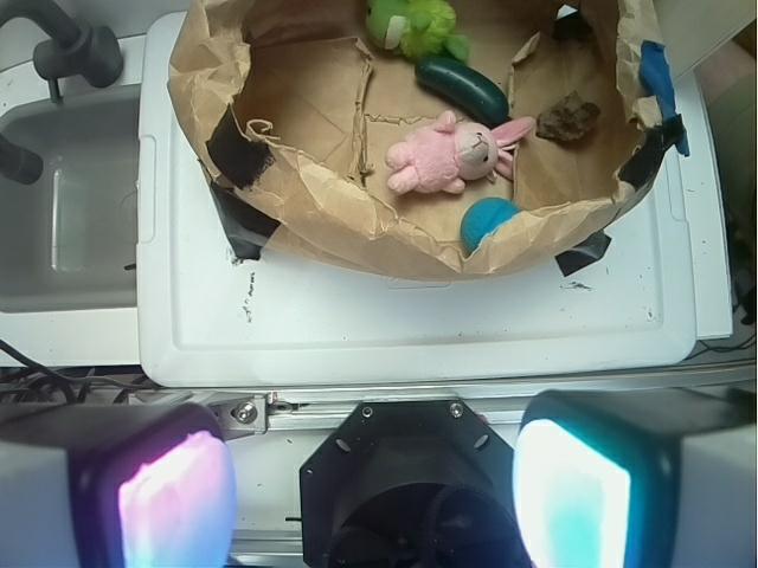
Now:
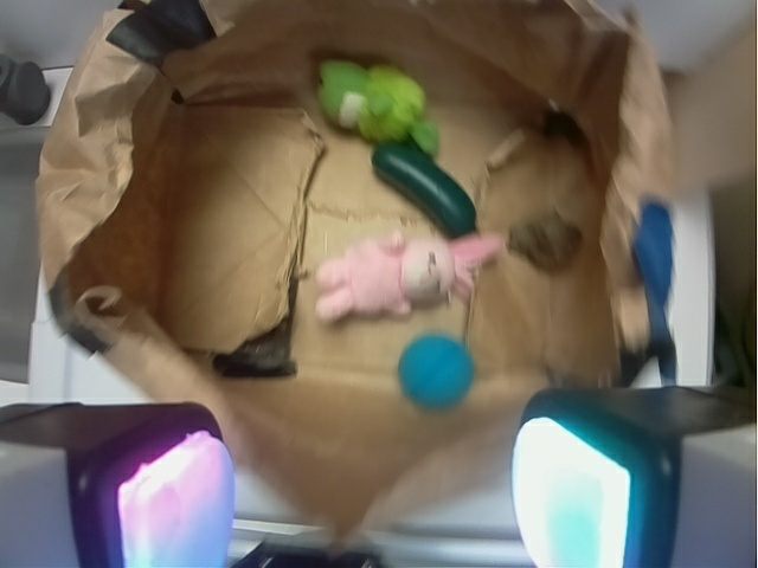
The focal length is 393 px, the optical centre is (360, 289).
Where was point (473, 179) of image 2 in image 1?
[501, 80]
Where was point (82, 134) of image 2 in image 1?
[211, 35]
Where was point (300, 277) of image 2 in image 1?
[366, 173]
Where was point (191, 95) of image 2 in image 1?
[258, 36]
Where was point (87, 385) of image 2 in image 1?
[191, 288]
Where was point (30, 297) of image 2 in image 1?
[126, 229]
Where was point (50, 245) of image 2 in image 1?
[205, 106]
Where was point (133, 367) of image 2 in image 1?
[289, 173]
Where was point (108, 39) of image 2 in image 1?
out of view
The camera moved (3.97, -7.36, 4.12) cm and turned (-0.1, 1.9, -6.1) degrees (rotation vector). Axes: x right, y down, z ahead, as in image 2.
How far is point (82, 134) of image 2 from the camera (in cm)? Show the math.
In image 1: (211, 35)
Lens distortion: too large to triangulate
Depth by eye: about 13.9 cm
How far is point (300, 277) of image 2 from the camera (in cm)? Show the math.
In image 1: (366, 173)
Lens distortion: small
With the camera's turn undone = (366, 173) rotated by (0.1, -1.9, 6.1) degrees = (365, 173)
Disparity in y = 173 - 277 = -104 px
Pixels from centre = 173 - 289 = -116 px
Depth = (focal length * move down - pixels from centre * move ahead) / disparity = (393 * (-7.36) - (-116) * 4.12) / (-104) = (-2892.48 - (-477.92)) / (-104) = -2414.56 / (-104) = 23.2 cm
